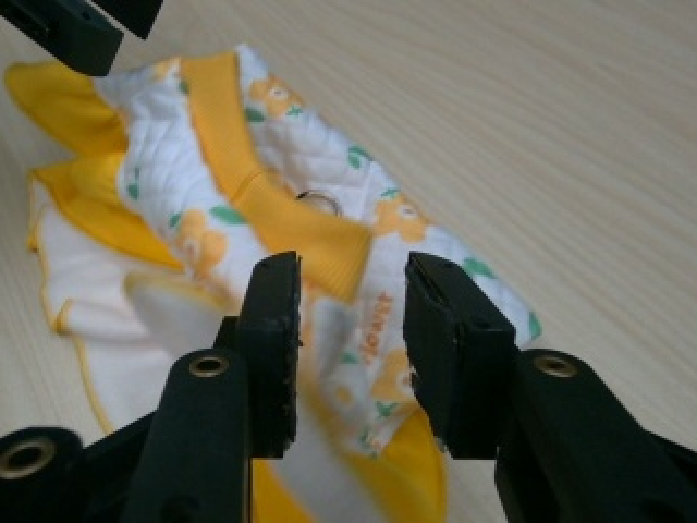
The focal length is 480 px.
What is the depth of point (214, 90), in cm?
18.1
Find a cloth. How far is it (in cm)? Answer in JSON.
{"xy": [201, 144], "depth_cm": 17.4}
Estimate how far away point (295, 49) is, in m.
0.313
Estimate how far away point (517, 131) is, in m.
0.264
